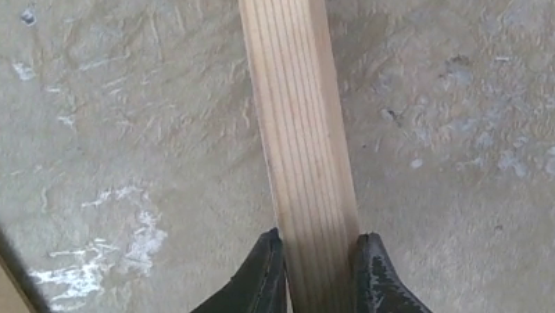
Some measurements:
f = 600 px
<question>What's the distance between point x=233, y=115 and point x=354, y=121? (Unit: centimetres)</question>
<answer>3</answer>
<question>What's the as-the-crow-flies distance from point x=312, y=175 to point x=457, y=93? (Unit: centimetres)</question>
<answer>6</answer>
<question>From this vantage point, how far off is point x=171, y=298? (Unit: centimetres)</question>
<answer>17</answer>
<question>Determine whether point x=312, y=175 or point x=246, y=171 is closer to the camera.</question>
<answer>point x=312, y=175</answer>
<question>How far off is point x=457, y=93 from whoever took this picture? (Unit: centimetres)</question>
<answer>16</answer>
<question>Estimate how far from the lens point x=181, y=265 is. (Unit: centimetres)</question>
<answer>17</answer>
